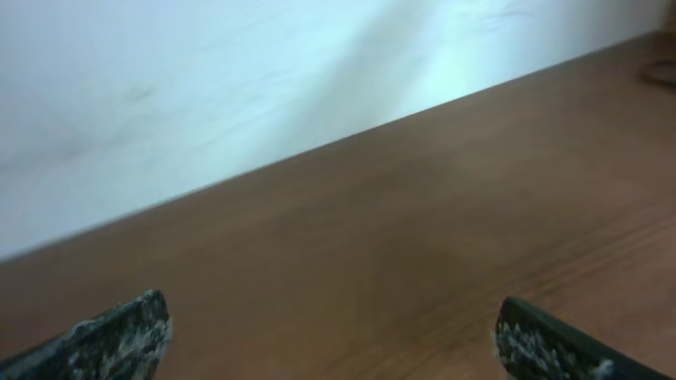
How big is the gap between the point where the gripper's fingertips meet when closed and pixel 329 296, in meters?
0.266

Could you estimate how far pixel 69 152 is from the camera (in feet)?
1.584

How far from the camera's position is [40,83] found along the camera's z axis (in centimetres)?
43.5

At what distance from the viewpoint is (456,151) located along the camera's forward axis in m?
0.532

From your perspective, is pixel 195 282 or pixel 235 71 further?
pixel 235 71

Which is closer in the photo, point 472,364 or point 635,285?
point 472,364

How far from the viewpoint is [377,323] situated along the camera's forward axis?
0.315 m

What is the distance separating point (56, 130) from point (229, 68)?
25.0 cm

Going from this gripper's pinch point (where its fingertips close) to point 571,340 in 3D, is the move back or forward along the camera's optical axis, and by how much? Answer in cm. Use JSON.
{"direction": "back", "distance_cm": 2.7}

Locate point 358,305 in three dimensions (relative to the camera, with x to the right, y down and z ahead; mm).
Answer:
(19, 112, 335)

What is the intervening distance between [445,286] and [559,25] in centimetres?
66.4

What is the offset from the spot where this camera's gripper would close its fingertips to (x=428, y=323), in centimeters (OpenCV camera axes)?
(8.1, 8.5, 21.1)

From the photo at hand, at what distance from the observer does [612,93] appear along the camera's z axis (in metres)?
0.594

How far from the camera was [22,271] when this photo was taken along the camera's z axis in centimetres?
48.3

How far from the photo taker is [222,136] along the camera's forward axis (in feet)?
1.811

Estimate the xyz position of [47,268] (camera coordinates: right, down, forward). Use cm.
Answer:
(-41.1, 11.0, 47.8)

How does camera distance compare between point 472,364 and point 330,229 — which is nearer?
point 472,364

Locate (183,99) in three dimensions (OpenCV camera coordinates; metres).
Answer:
(-0.230, -0.135, 0.506)

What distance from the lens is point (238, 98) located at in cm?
53.3

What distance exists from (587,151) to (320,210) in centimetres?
37.8

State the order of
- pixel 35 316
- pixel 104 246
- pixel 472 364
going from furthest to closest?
pixel 104 246
pixel 35 316
pixel 472 364

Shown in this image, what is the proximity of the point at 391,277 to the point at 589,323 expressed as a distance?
0.172 meters

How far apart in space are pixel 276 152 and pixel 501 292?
1.368 feet

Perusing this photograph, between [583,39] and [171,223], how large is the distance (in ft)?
2.958

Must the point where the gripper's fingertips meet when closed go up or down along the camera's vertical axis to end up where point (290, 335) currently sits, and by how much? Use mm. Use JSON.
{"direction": "down", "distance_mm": 102}

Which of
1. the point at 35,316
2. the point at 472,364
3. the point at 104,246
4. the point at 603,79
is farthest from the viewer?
the point at 603,79

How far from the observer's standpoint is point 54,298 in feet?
1.395
